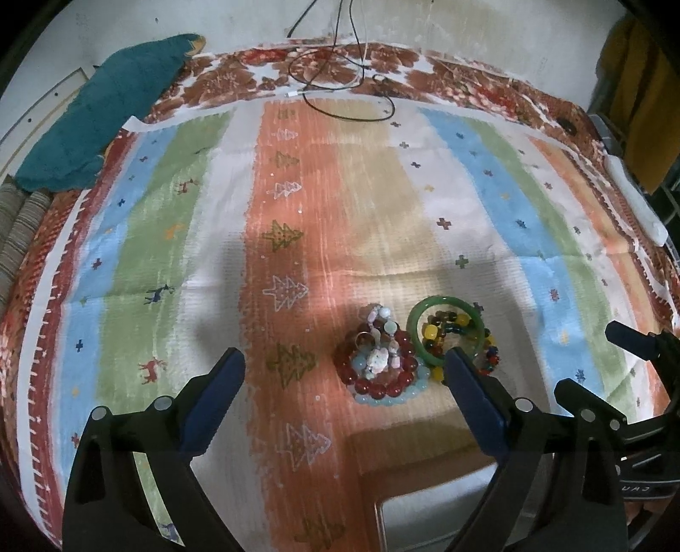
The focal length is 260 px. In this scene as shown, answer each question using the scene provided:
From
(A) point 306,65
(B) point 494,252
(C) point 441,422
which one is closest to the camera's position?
(C) point 441,422

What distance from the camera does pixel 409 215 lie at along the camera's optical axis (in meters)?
0.296

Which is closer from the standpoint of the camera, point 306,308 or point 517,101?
point 306,308

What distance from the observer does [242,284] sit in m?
0.232

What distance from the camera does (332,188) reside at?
0.305 metres

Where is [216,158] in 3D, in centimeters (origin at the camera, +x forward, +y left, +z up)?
(32.0, 18.6, 17.8)

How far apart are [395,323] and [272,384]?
0.115 m

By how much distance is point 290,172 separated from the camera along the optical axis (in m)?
0.311

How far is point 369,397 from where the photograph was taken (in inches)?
7.71

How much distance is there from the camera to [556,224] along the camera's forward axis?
1.086ft

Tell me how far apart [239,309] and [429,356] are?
173 millimetres

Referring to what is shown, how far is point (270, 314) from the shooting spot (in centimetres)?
22.2

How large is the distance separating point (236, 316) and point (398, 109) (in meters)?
0.479

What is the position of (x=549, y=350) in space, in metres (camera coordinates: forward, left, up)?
(0.224, -0.235, -0.080)

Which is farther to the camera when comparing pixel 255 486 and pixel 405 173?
pixel 405 173

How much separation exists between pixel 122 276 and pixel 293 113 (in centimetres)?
37.3

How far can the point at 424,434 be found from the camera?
0.609 feet
